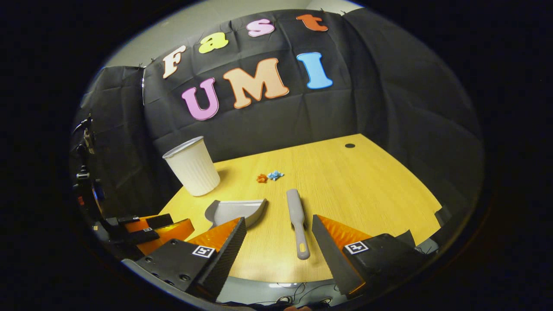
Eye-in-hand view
Let me know the depth of the dustpan @ (235,211). I need it in metres. Digits only.
0.445
Given the desk @ (242,182) and the point at (218,92), return the one closer to the camera.
desk @ (242,182)
Need the camera-distance difference: the point at (188,111) minus the point at (333,166). I need it in metres. Digits only.
0.230
Does the point at (258,167) fall at a range of less than 2 m from the camera?
yes
